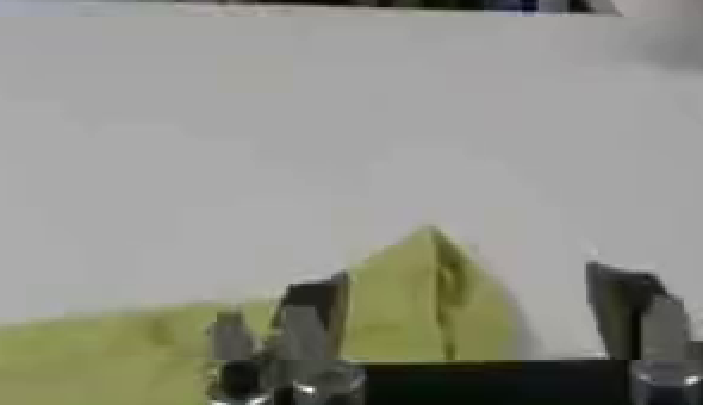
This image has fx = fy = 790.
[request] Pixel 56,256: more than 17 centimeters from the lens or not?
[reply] Yes
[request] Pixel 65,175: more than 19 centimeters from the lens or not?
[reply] Yes
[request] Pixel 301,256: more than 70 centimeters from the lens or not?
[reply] No
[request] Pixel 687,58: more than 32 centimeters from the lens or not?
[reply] Yes
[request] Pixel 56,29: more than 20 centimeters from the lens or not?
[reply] Yes
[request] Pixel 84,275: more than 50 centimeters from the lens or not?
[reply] No
